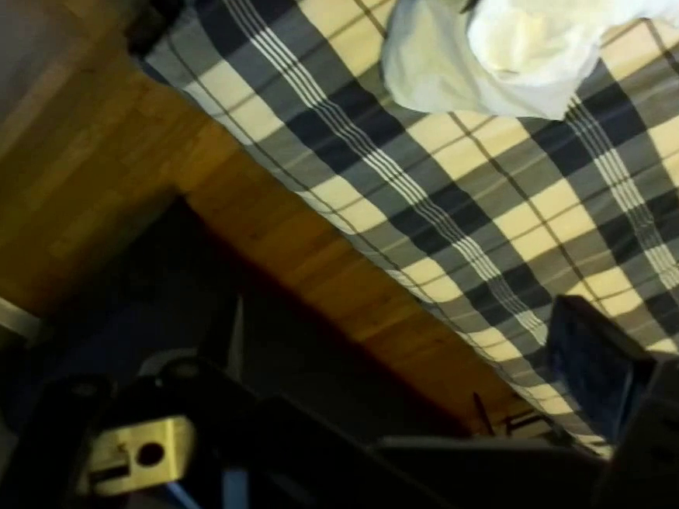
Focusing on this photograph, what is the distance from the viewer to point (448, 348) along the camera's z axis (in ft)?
8.17

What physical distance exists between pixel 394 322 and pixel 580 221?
119.9 cm

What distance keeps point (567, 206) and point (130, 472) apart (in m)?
1.22

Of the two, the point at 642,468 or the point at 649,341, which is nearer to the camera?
the point at 642,468

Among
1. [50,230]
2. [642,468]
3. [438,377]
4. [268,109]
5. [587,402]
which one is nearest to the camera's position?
[642,468]

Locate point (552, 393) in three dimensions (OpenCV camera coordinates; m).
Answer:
(0.595, 0.395, 1.678)

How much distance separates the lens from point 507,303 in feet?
4.69

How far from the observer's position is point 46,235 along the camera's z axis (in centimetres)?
196.5

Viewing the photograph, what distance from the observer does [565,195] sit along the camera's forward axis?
1.20 m

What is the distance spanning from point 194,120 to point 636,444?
1714 mm

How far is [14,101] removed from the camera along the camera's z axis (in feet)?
5.29

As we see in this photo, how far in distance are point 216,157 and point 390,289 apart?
2.842ft

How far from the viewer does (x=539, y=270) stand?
1.35m

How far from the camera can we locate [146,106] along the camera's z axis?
5.381ft

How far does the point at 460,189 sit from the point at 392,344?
4.520 feet

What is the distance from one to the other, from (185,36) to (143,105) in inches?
30.34

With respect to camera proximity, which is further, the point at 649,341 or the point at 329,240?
the point at 329,240

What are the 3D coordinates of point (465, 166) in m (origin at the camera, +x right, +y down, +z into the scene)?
(0.242, -0.171, 1.137)

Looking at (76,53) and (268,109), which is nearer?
(268,109)

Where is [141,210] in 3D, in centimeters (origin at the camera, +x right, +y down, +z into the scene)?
(-68.1, -15.1, 190.2)

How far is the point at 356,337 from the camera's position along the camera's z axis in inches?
95.33

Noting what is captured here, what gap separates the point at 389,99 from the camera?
3.358ft

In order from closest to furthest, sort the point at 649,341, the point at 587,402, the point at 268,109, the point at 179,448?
the point at 179,448, the point at 587,402, the point at 268,109, the point at 649,341
